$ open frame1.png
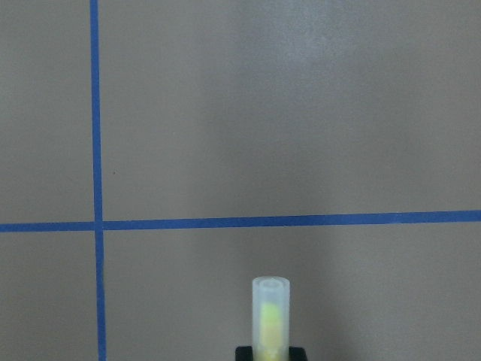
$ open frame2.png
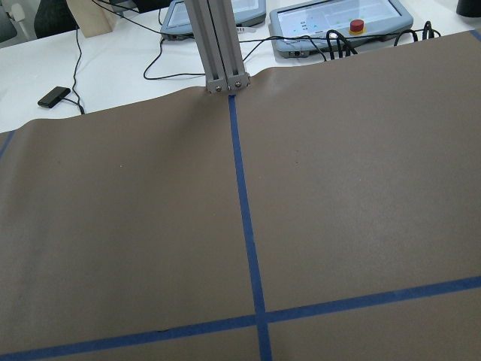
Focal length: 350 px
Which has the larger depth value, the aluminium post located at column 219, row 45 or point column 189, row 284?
The aluminium post located at column 219, row 45
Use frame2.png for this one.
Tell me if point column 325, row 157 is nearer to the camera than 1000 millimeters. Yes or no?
Yes
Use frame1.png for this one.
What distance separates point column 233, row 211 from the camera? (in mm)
353 millimeters
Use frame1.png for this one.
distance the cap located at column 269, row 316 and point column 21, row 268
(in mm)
367 millimeters
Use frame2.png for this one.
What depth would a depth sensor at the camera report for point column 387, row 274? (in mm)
326 millimeters
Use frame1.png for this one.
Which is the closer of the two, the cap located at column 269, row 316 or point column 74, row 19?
The cap located at column 269, row 316
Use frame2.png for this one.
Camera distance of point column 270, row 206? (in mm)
404 millimeters
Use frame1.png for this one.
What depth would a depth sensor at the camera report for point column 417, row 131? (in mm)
320 millimeters
